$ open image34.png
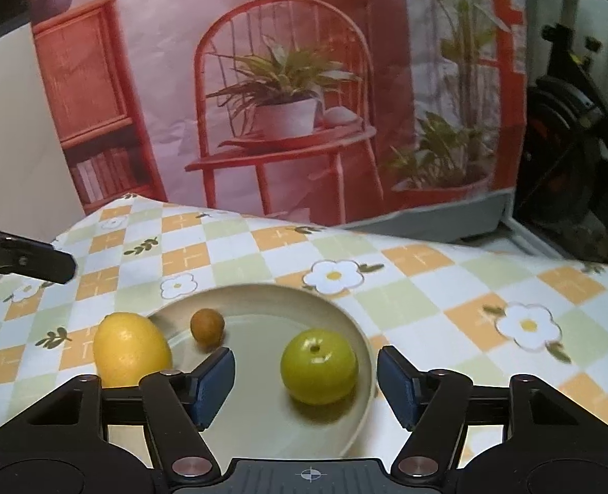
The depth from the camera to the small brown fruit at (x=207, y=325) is 10.9 inches.
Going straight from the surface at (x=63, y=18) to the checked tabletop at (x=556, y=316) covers 37.7 inches.
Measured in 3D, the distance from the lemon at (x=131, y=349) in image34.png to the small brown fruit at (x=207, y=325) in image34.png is 2.6 inches.
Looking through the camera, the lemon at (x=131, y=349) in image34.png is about 8.9 inches away.
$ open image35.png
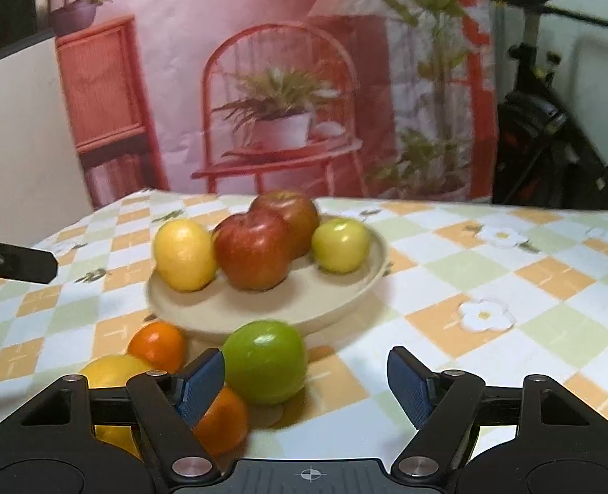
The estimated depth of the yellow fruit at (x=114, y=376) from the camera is 5.9 inches.
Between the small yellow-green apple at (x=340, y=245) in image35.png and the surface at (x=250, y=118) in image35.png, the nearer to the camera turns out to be the small yellow-green apple at (x=340, y=245) in image35.png.
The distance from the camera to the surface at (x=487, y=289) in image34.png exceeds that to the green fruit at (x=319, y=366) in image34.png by 3.6 inches.
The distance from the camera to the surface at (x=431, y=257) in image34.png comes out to 14.3 inches.
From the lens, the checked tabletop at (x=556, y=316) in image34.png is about 10.3 inches away.
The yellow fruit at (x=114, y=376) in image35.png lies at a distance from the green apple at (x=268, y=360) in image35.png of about 2.9 inches.
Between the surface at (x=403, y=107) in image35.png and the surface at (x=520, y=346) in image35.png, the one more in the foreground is the surface at (x=520, y=346) in image35.png.
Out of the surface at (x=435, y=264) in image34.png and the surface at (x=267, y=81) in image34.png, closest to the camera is the surface at (x=435, y=264) in image34.png.
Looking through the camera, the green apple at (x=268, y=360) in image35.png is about 7.0 inches away.
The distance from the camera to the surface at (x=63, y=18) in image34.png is 23.2 inches.
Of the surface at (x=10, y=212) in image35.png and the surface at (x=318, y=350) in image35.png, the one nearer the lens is the surface at (x=318, y=350) in image35.png.
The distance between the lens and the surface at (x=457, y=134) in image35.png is 43.5 inches.
